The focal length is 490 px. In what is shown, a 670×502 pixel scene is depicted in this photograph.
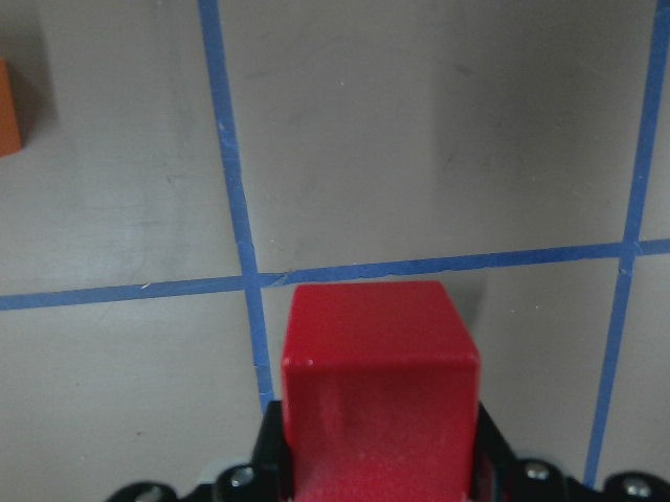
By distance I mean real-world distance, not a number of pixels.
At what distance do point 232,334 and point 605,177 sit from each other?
0.247m

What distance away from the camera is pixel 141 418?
336 millimetres

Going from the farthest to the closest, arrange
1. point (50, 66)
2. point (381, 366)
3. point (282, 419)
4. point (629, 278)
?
point (629, 278), point (50, 66), point (282, 419), point (381, 366)

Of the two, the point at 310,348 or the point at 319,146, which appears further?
the point at 319,146

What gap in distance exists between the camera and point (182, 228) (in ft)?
0.940

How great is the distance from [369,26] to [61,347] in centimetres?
27.1

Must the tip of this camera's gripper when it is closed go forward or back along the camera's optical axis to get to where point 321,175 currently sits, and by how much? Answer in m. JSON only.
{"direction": "forward", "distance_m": 0.118}

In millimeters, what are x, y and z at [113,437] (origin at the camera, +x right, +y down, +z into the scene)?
(-157, 131, 342)

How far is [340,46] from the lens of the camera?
254mm

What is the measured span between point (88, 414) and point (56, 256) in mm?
117

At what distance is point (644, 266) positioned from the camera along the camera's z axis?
308mm

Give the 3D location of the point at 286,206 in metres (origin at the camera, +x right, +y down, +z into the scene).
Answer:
(-0.030, -0.026, 0.284)

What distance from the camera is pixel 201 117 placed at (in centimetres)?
26.4

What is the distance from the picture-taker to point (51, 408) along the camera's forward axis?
1.082 ft

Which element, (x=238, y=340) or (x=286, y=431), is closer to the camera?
(x=286, y=431)

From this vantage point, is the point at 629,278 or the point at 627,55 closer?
the point at 627,55

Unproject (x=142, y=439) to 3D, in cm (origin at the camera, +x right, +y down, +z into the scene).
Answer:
(-13.7, 13.3, 34.3)

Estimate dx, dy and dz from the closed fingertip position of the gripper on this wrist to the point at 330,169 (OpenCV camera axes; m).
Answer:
(-0.016, -0.104, 0.117)

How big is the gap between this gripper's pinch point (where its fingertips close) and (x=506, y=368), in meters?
0.203

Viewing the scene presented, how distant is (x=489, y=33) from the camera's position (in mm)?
254

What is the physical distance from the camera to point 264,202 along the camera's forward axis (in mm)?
283

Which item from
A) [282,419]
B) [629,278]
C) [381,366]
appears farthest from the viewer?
[629,278]

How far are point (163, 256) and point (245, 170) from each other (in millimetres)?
73

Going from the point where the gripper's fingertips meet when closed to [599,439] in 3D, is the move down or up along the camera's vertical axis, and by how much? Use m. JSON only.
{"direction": "down", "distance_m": 0.083}

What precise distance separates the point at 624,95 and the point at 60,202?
32.3cm

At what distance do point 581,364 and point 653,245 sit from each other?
93mm

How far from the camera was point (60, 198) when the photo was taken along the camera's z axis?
0.277 meters
